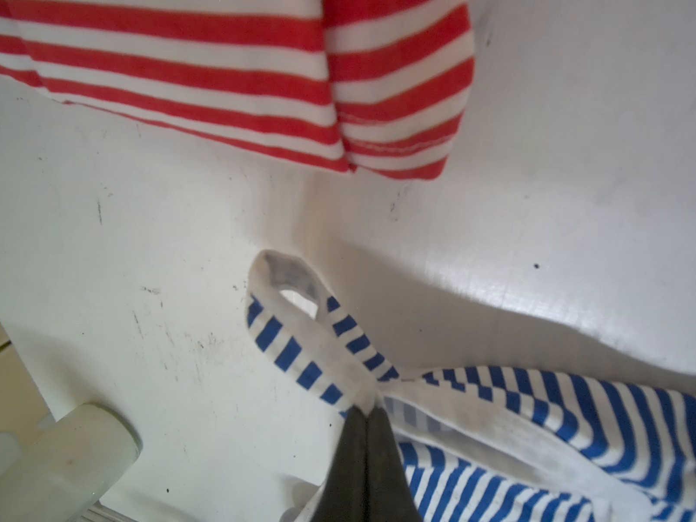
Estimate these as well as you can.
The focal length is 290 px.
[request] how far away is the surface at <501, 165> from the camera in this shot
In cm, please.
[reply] The depth is 9.3cm.
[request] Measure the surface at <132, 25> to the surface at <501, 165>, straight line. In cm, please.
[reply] roughly 10.8cm
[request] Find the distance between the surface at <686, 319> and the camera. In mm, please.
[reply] Estimated at 92mm.
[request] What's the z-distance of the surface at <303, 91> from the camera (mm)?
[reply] Depth: 66mm.
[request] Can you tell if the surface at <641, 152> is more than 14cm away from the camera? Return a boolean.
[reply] False
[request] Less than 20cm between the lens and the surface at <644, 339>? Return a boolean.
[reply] True
